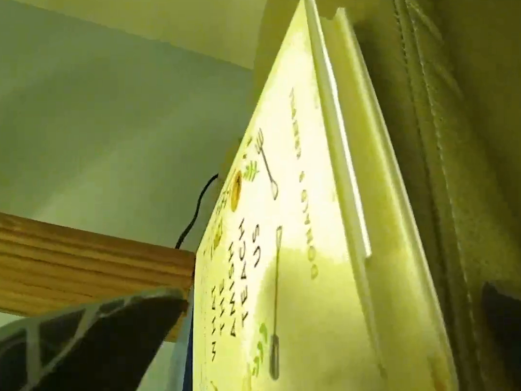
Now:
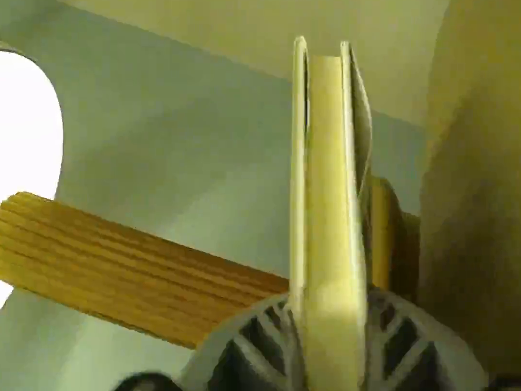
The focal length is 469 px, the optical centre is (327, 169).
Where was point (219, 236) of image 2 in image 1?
[101, 210]
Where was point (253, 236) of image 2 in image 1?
[131, 205]
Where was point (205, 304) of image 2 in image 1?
[79, 280]
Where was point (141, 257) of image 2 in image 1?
[8, 240]
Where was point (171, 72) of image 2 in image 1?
[36, 41]
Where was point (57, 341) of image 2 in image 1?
out of view
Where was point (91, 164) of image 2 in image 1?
out of view
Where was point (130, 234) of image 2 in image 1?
out of view
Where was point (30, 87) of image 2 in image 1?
out of view
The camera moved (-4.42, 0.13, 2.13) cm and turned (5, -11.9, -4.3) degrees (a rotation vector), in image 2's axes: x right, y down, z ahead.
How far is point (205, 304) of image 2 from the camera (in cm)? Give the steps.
In image 1: (79, 280)
Lens distortion: too large to triangulate
Depth by eye ~ 54.6 cm
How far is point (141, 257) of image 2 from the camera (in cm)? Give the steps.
In image 1: (8, 240)
Lens distortion: too large to triangulate
Depth by eye ~ 55.5 cm
